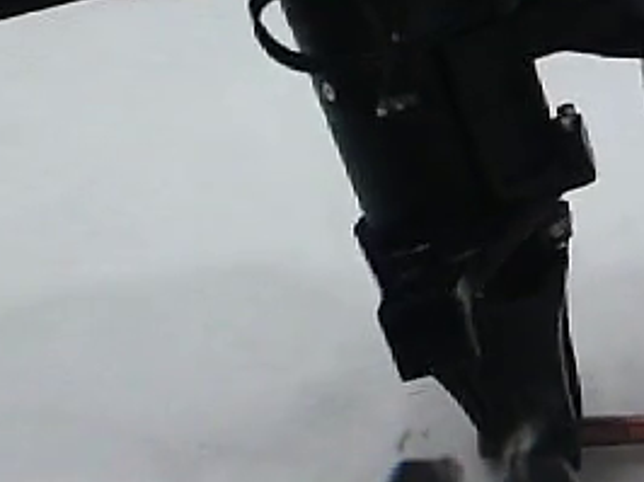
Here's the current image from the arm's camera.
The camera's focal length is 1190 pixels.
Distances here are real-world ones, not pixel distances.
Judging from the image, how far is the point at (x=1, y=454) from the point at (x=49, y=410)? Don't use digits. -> twenty-two millimetres
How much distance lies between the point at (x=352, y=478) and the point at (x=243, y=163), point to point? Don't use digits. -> two hundred thirteen millimetres
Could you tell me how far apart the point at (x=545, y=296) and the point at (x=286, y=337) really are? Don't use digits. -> one hundred forty-four millimetres
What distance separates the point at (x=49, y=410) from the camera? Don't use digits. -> four hundred eighteen millimetres
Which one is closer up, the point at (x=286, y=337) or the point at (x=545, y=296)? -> the point at (x=545, y=296)
